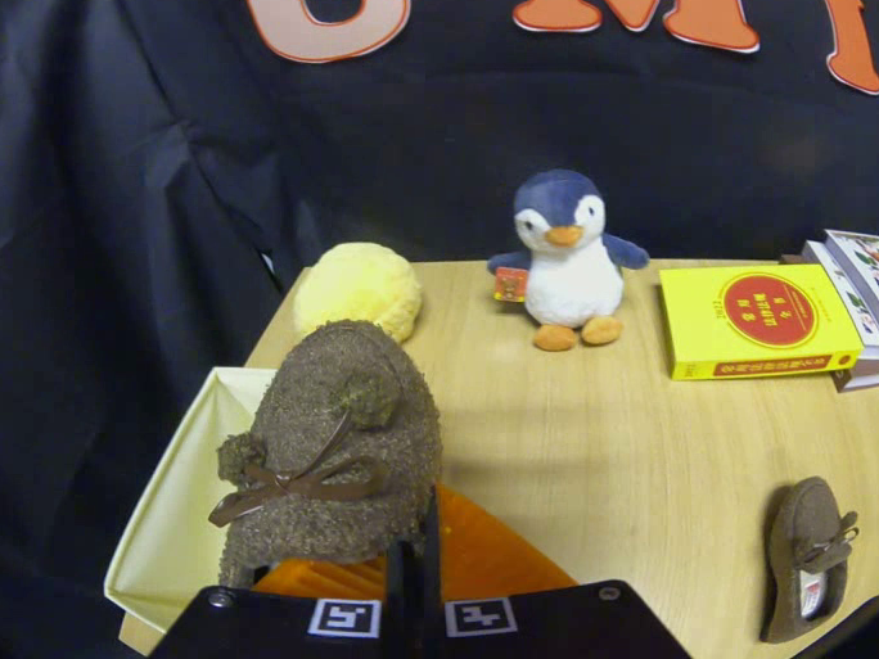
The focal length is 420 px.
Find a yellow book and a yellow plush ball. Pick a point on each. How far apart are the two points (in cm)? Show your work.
Yellow book: pixel (757, 317), depth ≈ 37.7 cm
Yellow plush ball: pixel (359, 287), depth ≈ 47.5 cm
Offset in the image plane ≈ 46.6 cm
Depth offset = 47.5 − 37.7 = 9.8 cm
Straight-line distance = √(offset in the image plane² + depth offset²) = √(46.6² + 9.8²) = 47.6 cm
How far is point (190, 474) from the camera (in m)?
0.293
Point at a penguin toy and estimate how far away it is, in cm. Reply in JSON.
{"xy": [568, 261], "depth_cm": 43.4}
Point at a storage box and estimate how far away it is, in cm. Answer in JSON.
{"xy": [166, 505], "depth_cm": 26.1}
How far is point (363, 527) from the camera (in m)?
0.102
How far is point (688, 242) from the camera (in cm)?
59.6
